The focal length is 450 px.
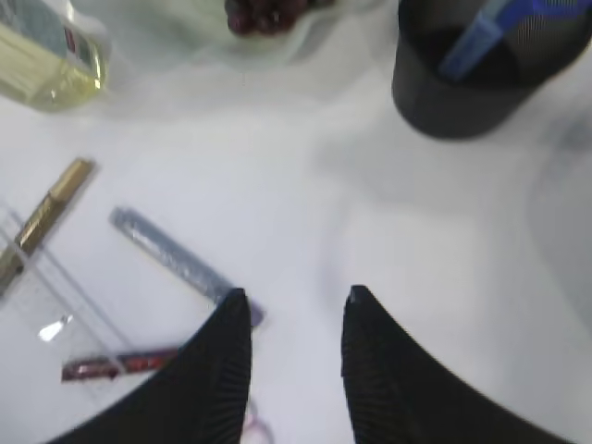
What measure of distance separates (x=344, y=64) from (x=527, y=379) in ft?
0.75

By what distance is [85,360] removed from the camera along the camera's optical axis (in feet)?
1.02

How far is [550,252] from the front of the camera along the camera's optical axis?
0.28 metres

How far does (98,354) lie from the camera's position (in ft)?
1.03

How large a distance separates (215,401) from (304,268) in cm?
22.5

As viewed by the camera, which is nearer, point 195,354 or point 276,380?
point 195,354

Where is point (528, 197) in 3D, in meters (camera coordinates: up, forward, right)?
(0.004, 0.281, 0.142)

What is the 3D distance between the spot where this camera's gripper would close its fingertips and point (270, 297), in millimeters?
183

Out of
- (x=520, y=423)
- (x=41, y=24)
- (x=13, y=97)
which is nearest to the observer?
(x=520, y=423)

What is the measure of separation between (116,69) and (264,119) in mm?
121

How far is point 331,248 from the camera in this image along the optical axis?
0.975ft

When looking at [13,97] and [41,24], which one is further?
[13,97]

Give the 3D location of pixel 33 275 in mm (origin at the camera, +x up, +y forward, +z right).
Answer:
(-51, 330, -191)

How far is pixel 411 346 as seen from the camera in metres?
0.09

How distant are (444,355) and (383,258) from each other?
0.07 m

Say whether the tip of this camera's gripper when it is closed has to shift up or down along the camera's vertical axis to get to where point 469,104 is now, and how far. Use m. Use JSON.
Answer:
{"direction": "up", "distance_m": 0.073}

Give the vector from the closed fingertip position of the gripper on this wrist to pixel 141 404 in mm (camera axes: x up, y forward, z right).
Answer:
(-5, -52, -23)

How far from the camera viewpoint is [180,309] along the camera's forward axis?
12.17 inches

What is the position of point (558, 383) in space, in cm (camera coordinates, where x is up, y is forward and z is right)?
(-10.5, 26.8, 15.2)

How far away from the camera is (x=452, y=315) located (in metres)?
0.28

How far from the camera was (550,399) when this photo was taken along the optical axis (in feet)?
0.88

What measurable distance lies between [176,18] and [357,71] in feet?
0.44

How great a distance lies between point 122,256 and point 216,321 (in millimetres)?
247

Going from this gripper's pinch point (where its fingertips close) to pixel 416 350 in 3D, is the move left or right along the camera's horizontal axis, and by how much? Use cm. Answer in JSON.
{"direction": "right", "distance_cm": 2.4}

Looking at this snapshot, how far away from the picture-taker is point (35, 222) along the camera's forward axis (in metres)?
0.32

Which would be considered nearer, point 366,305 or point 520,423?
point 520,423

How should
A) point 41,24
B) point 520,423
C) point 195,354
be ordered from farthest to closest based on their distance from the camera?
1. point 41,24
2. point 195,354
3. point 520,423
